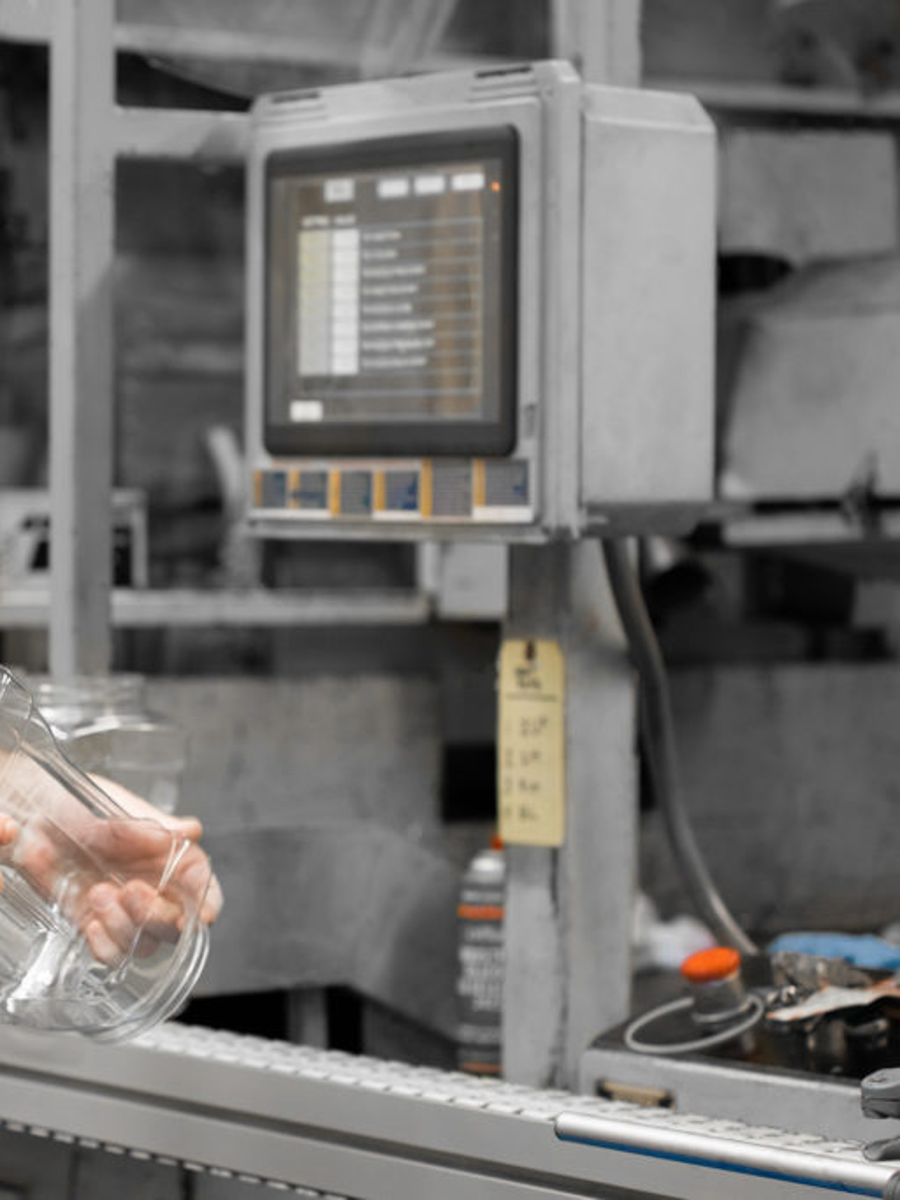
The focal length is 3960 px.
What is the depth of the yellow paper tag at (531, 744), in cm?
362.3
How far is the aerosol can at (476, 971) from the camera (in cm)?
370.5
